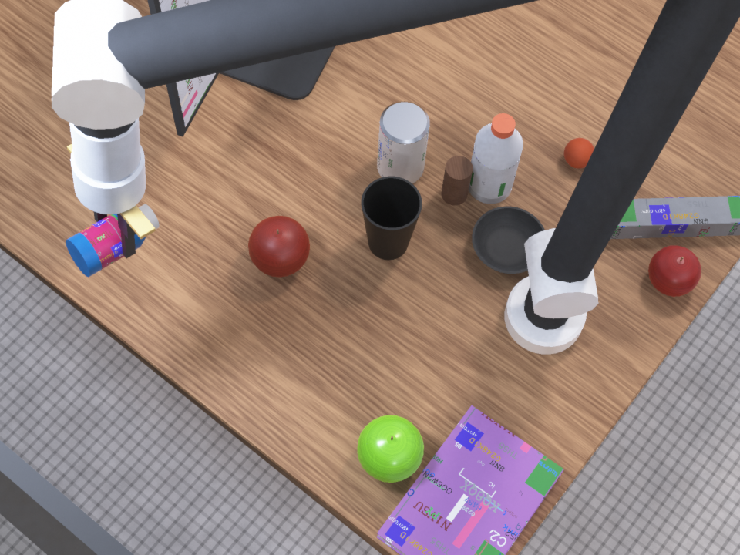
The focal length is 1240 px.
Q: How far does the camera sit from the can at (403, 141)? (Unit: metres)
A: 1.61
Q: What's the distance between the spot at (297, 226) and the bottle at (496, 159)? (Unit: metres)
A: 0.27
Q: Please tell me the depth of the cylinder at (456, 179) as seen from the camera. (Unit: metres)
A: 1.65
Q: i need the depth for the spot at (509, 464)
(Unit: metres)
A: 1.54
